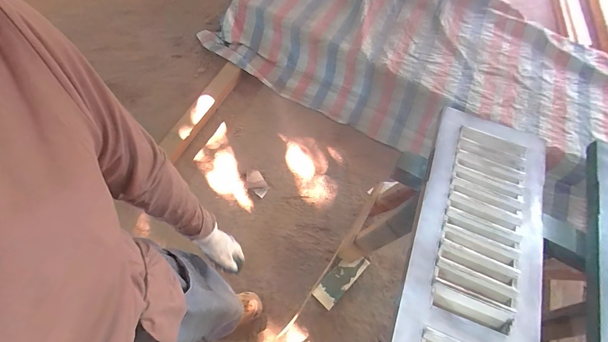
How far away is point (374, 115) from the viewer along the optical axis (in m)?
1.799

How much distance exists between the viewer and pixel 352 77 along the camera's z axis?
1.729 metres

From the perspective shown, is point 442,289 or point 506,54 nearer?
point 442,289

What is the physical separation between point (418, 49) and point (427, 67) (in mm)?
137

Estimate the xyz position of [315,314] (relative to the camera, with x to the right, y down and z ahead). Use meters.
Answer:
(0.047, 0.606, 1.227)

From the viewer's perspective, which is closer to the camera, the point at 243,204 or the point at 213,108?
the point at 243,204

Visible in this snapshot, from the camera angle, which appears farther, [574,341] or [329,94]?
[329,94]

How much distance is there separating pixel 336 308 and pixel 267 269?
0.338m

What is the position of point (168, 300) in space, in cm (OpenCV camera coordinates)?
(-19.8, 18.9, 42.4)

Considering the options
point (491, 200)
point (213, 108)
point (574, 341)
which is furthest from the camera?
point (213, 108)

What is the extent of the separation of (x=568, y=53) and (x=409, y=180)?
5.444 ft

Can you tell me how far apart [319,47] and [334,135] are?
1.716ft

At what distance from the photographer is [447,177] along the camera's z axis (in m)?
0.731

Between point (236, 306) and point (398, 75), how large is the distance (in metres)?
1.402

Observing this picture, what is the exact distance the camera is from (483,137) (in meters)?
0.786

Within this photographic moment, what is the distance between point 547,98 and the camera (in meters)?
1.548

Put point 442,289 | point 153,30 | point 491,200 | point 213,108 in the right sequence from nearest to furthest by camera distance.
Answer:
point 442,289 < point 491,200 < point 213,108 < point 153,30

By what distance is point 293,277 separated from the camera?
1.274m

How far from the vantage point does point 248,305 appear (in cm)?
115.4

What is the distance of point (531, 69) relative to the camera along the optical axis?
1.648 m

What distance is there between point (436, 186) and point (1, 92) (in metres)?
0.749

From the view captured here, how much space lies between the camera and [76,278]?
0.209m

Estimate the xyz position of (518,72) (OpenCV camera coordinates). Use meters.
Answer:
(1.205, -0.556, 1.632)
